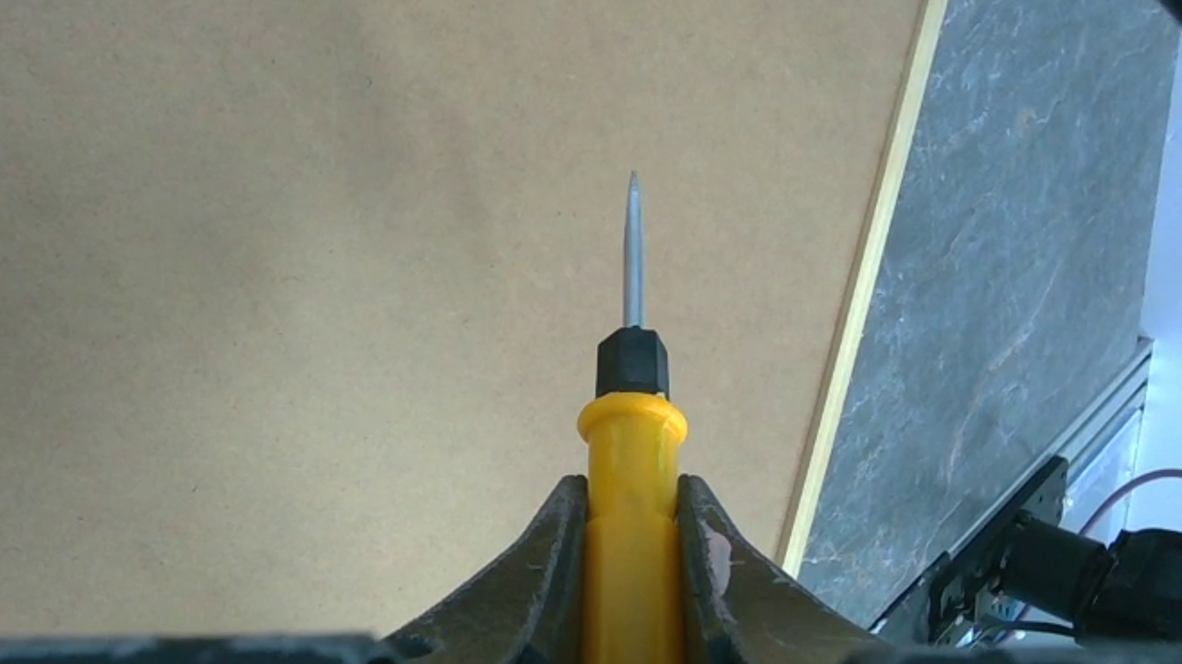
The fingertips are 103mm off the tabletop.
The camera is 204mm above the tabletop.
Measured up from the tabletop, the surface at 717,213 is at 0mm.
